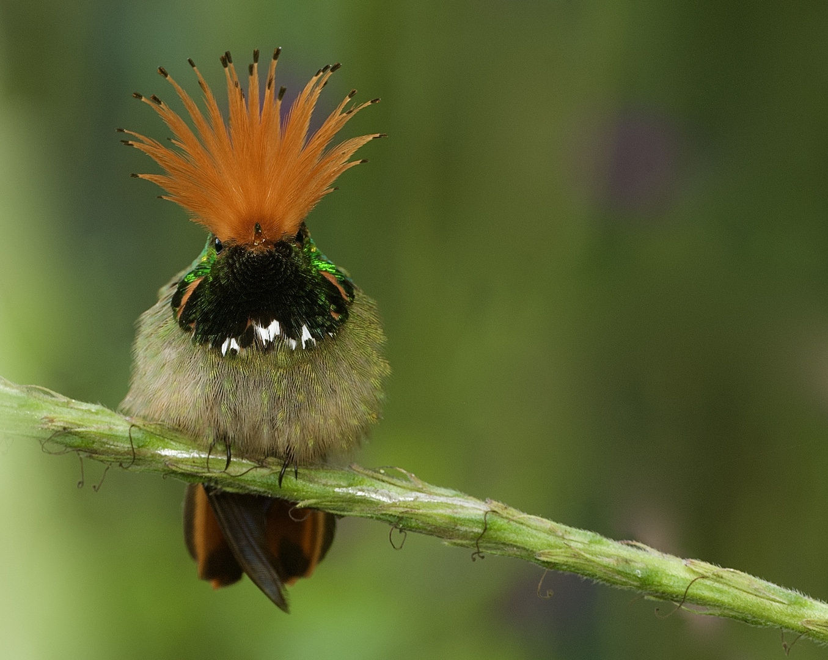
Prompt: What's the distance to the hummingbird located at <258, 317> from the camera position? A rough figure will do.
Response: 0.12 meters

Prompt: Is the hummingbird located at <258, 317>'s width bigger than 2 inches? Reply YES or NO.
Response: NO

